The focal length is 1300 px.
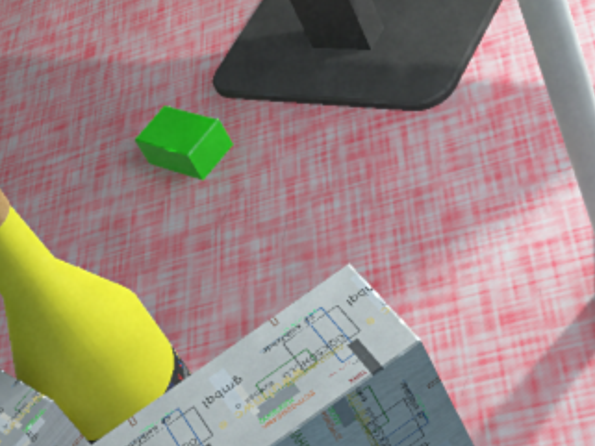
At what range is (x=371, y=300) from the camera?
473 millimetres

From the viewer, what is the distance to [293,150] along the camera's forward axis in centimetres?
99.7

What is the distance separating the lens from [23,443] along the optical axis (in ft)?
1.998

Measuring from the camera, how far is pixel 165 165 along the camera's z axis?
1.032m

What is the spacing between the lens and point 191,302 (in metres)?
0.927

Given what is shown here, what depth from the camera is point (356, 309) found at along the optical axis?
0.473 metres
